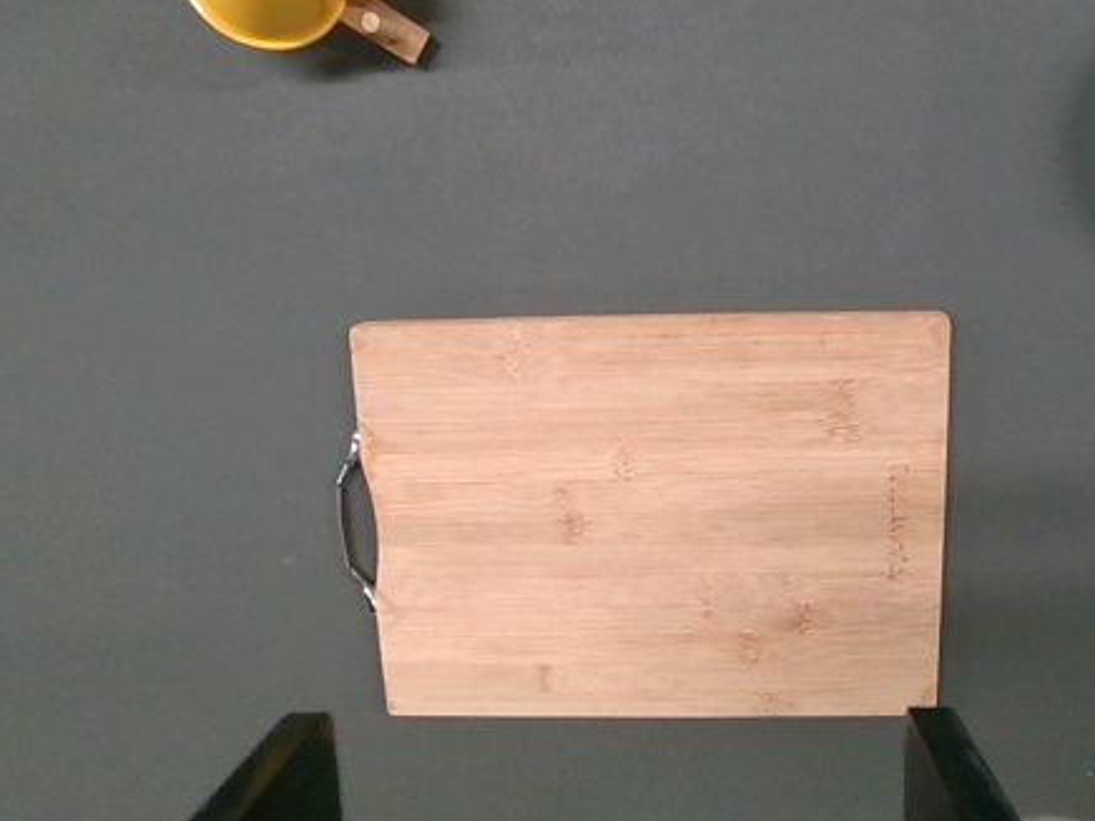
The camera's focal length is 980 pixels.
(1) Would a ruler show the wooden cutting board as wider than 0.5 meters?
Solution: No
